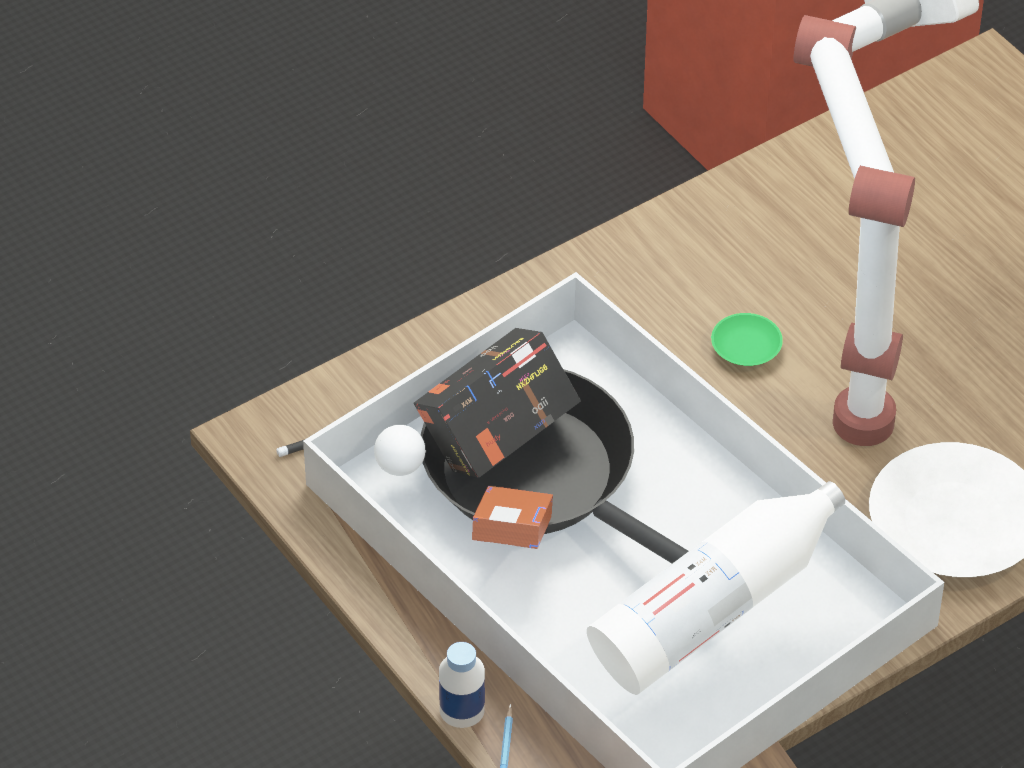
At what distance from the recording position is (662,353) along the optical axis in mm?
3986

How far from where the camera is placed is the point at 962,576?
3832 mm

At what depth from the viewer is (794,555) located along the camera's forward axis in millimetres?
3707

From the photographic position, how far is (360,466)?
3.961m

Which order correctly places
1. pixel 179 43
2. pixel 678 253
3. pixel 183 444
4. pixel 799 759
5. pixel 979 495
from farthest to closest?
pixel 179 43 → pixel 183 444 → pixel 799 759 → pixel 678 253 → pixel 979 495

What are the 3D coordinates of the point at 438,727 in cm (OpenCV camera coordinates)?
(-7.8, 36.4, 372.9)

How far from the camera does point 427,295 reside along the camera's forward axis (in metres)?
5.010

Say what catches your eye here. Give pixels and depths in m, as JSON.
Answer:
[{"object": "bottle", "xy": [710, 587], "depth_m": 3.672}]

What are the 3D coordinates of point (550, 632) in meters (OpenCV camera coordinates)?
(0.042, 0.269, 3.804)

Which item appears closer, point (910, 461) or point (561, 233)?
point (910, 461)

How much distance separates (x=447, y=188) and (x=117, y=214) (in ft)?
1.583

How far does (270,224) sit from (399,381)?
119.7 cm

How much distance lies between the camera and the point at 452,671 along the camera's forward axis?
144.45 inches

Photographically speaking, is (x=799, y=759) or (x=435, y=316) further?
(x=799, y=759)

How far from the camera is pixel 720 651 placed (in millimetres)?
3788

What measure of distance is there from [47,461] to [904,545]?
1414mm

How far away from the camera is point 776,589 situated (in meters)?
3.727

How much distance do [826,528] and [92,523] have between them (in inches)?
48.75
